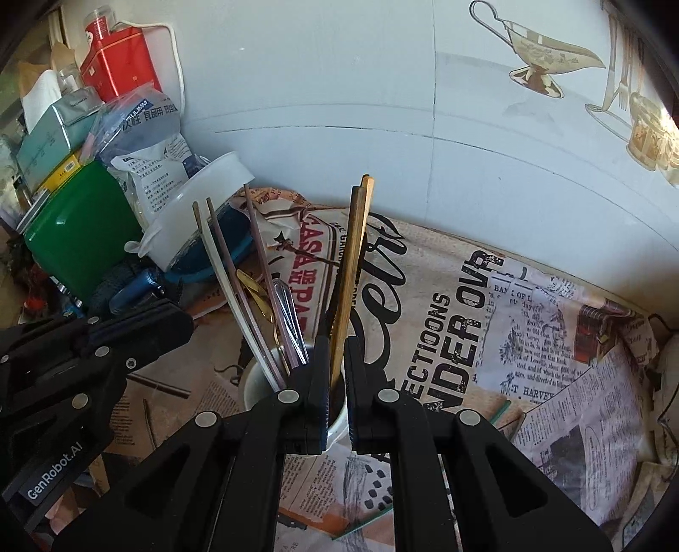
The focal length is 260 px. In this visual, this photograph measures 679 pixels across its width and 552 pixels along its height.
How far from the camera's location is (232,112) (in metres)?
0.298

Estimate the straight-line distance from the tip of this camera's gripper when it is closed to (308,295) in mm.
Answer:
216

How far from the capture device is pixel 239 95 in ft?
0.890

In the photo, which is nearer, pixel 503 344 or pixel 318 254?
pixel 503 344

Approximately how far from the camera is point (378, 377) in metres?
0.089

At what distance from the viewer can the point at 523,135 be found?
0.173 meters

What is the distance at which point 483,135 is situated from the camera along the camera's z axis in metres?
0.198

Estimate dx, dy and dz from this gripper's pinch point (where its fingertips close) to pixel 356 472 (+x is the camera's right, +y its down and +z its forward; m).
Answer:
(0.023, 0.153, 0.079)

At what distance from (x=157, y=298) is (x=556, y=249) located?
1.713 feet

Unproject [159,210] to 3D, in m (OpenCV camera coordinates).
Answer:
(-0.208, -0.084, 0.259)

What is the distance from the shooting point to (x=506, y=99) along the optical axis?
0.510 feet

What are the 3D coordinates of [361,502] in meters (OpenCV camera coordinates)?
(0.029, 0.217, 0.187)

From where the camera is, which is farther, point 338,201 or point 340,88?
point 338,201

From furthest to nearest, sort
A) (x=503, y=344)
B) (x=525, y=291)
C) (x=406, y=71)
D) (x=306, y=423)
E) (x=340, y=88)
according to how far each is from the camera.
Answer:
(x=525, y=291)
(x=503, y=344)
(x=340, y=88)
(x=406, y=71)
(x=306, y=423)

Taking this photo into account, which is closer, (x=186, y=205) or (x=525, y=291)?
(x=186, y=205)

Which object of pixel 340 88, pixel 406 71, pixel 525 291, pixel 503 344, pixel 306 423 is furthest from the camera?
pixel 525 291

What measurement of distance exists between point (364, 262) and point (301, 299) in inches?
3.94

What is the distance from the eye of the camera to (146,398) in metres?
0.273

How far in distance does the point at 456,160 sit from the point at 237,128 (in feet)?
0.991

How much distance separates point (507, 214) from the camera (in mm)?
249

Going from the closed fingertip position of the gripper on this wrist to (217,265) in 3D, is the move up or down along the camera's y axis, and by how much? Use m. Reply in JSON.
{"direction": "up", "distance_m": 0.047}

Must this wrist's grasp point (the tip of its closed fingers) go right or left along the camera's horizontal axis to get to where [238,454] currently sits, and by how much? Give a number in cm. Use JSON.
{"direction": "left", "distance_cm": 2.5}

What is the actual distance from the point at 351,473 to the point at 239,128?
1.489 feet

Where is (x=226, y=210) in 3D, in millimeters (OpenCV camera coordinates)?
(-139, -93, 319)

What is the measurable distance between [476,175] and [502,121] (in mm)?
72

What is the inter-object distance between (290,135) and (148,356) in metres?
0.309

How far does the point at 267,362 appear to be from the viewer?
18.8 centimetres
